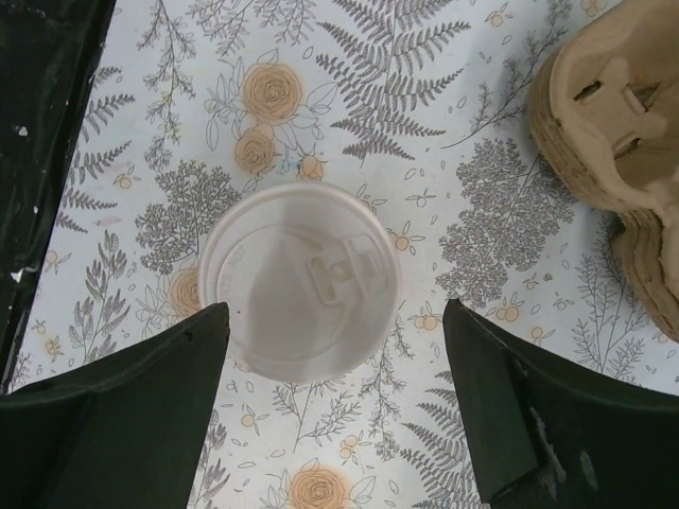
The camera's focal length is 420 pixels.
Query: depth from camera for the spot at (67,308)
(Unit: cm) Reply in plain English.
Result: The estimated depth of the spot at (67,308) from the camera is 28.9 cm.
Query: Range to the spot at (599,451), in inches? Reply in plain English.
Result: The camera sees the spot at (599,451) at a depth of 2.4 in.
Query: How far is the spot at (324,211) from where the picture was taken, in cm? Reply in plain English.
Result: From the viewpoint of this photo, the spot at (324,211) is 17.3 cm away.
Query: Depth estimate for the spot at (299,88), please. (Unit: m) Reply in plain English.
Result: From the viewpoint of this photo, the spot at (299,88) is 0.279 m away.
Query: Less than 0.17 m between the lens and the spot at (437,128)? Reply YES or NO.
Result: NO.
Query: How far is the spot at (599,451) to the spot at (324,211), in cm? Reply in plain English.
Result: The estimated distance from the spot at (324,211) to the spot at (599,451) is 13.0 cm.
